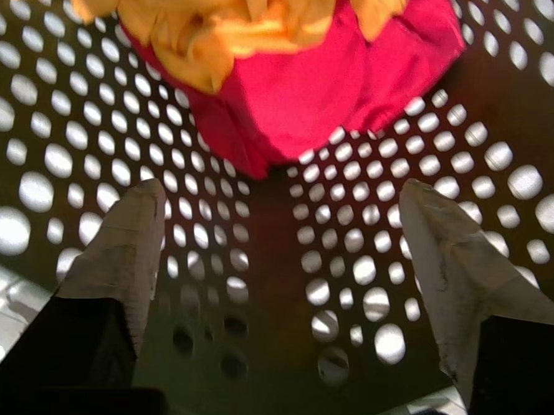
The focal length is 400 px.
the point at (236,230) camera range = 0.365 metres
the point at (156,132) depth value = 0.331 metres
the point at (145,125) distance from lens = 0.323 metres
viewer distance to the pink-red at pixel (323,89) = 0.310 metres
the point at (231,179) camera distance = 0.388 metres
